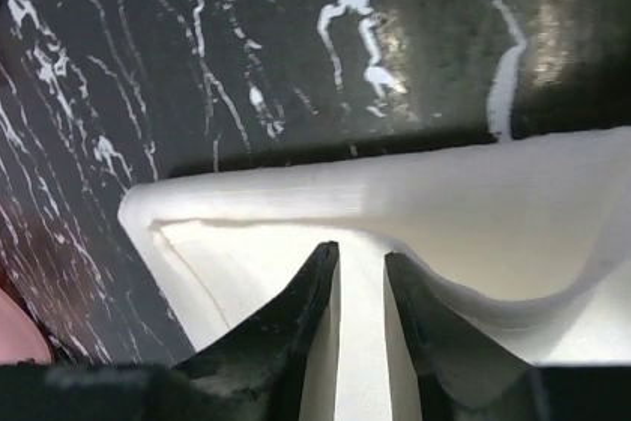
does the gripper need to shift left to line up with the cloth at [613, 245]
no
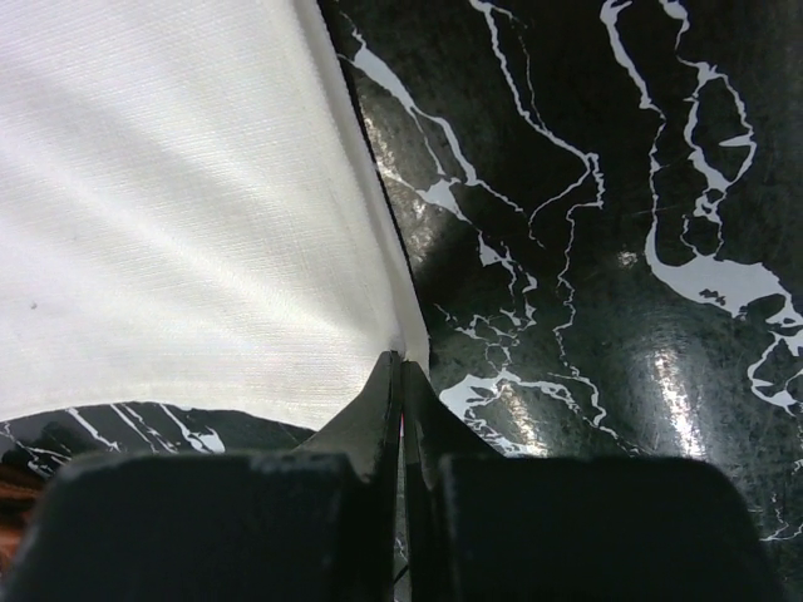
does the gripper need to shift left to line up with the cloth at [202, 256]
yes
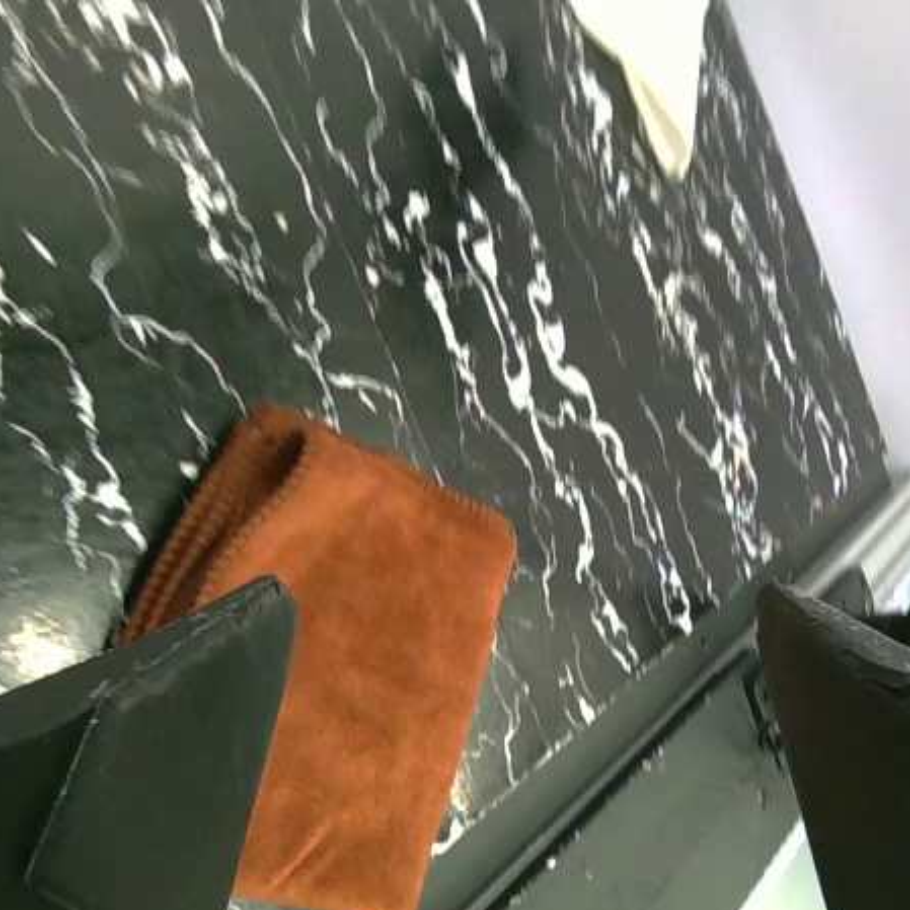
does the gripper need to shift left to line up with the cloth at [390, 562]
yes
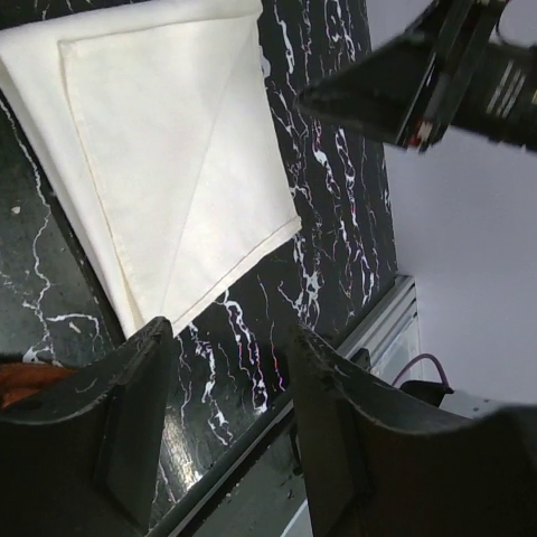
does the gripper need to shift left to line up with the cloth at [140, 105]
yes
